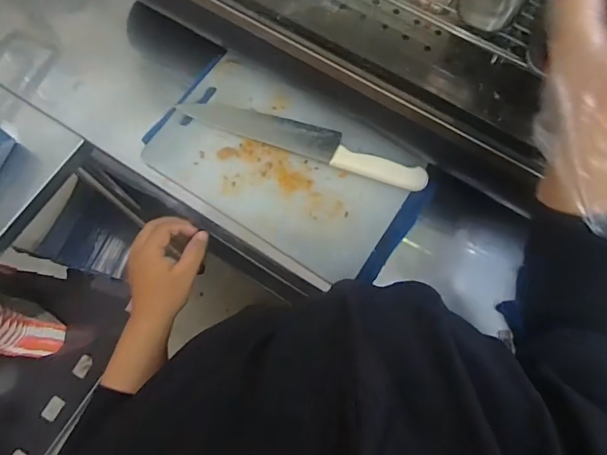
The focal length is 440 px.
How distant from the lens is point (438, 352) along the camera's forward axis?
0.30 m

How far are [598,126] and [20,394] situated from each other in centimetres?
158.8

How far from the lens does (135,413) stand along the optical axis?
2.681 ft

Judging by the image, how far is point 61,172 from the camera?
0.67 meters

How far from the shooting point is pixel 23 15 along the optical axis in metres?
0.92

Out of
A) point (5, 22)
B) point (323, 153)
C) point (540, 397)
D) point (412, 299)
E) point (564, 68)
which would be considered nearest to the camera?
point (540, 397)

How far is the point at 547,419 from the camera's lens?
0.803 ft

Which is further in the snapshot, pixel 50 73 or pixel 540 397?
pixel 50 73

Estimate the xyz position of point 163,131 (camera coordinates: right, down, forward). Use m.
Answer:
(-0.206, -0.142, 0.647)

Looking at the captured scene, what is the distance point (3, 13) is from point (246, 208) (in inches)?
28.78

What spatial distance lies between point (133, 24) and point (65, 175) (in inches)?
11.87

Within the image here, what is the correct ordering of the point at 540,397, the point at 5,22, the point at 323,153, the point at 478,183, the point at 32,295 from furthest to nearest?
the point at 32,295 → the point at 5,22 → the point at 323,153 → the point at 478,183 → the point at 540,397

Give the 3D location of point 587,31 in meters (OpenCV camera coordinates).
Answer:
(0.183, -0.126, 0.278)

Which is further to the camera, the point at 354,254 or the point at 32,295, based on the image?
the point at 32,295

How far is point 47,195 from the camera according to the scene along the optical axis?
2.184 feet

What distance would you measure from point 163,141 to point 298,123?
198mm

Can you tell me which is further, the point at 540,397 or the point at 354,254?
the point at 354,254

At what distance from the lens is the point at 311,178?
614 mm

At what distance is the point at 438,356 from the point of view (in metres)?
0.30

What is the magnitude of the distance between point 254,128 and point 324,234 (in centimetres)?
18.9

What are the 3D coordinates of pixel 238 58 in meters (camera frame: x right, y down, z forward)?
(-0.101, -0.263, 0.680)

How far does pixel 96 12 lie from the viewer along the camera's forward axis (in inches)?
36.96

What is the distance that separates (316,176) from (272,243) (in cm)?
11.2
